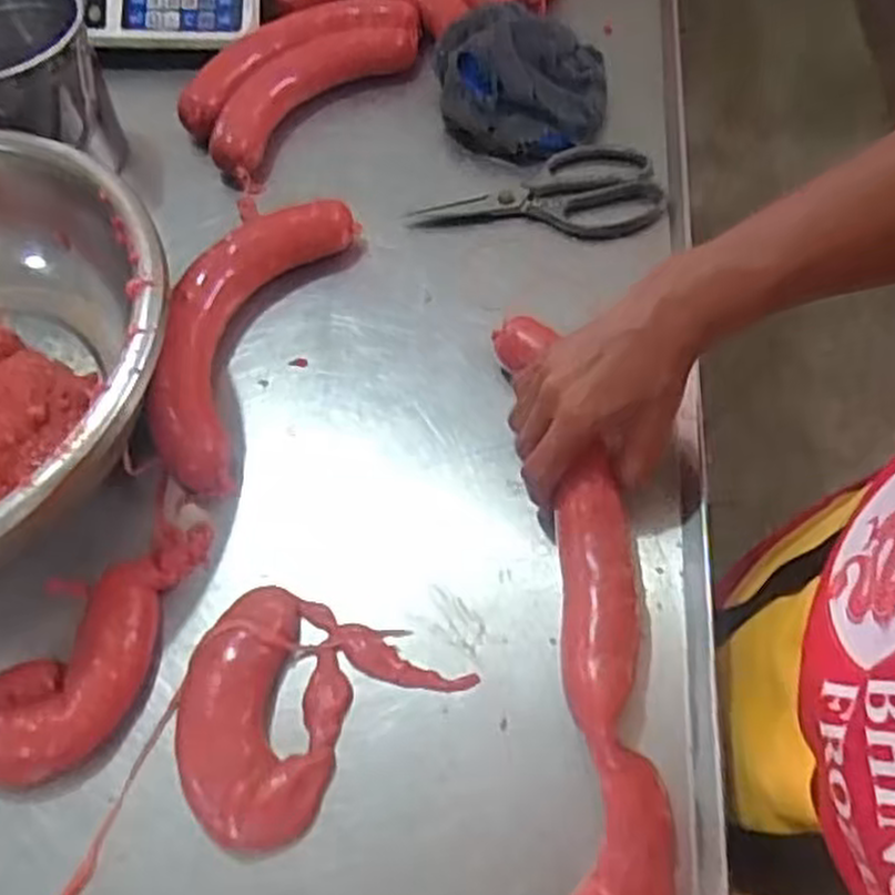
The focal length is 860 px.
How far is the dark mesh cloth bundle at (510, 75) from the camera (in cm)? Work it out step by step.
Edges: (438, 83), (607, 83)
Physical size across the view: about 14.4 cm
Size in the image = 607 - 438 = 169 px
Depth = focal length * physical size / size in the image = 860 * 14.4 / 169 = 73.3 cm
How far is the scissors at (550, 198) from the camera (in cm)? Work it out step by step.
Edges: (411, 214), (666, 213)
Physical size across the view: about 20.8 cm
Size in the image = sqrt((666 - 411)^2 + (214 - 213)^2) = 255 px
Depth = focal length * physical size / size in the image = 860 * 20.8 / 255 = 70.1 cm
